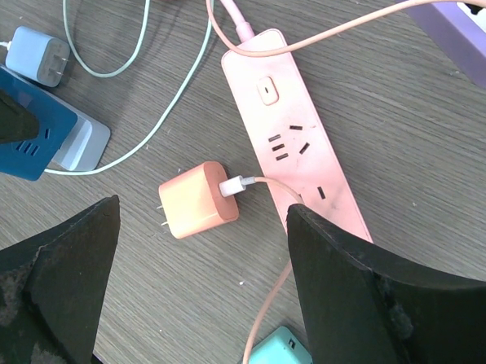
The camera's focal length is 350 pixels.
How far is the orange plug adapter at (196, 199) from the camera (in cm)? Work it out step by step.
Real size ≈ 4.0 cm
Opposite edges: (187, 171), (207, 229)
Size in pixels = √((207 − 187)² + (229 − 171)²) = 61 px
Depth = focal length × real size ÷ size in pixels = 350 × 4.0 ÷ 61 = 23.0 cm
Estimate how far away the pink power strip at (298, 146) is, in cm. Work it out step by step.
Real size ≈ 4.3 cm
Opposite edges: (260, 163), (326, 135)
Size in pixels = √((326 − 260)² + (163 − 135)²) = 72 px
Depth = focal length × real size ÷ size in pixels = 350 × 4.3 ÷ 72 = 20.9 cm
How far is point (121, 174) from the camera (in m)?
0.29
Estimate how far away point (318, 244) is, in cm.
10.7
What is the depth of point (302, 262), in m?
0.12
